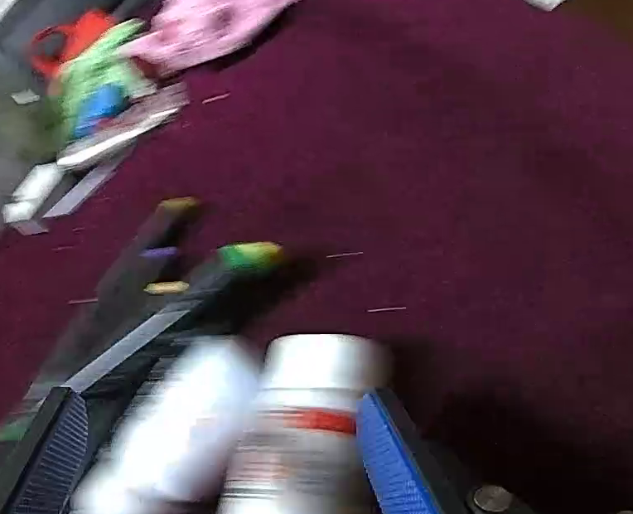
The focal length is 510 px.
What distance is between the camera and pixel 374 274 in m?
0.182

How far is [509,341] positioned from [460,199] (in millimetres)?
57

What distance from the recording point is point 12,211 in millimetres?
352

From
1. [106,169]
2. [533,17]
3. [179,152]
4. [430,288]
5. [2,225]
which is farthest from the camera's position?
[2,225]

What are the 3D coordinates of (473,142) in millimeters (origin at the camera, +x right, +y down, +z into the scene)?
(61, -43, 187)

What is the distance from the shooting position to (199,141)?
0.295 meters

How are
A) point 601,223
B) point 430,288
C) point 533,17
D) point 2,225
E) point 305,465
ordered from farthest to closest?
point 2,225 > point 533,17 > point 430,288 > point 601,223 > point 305,465

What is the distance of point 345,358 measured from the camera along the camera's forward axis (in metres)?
0.140

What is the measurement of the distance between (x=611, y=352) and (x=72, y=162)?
0.362m

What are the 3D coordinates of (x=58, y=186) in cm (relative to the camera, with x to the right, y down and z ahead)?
(-19.2, -5.5, 34.8)

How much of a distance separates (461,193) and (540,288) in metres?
0.049

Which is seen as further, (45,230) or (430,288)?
(45,230)

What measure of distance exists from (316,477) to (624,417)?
0.276ft

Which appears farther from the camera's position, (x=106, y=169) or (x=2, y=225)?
(x=2, y=225)

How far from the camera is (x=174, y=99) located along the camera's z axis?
0.341 metres

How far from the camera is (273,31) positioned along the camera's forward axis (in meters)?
0.322

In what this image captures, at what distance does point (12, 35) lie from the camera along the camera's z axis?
113.4 centimetres

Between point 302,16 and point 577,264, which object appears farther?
point 302,16

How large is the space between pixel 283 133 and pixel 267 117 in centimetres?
2.4

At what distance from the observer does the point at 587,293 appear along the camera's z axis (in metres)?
0.136

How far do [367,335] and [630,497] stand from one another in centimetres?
10.1

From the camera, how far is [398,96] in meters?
0.223

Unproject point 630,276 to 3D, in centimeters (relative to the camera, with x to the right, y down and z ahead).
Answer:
(9.3, 0.5, 13.0)
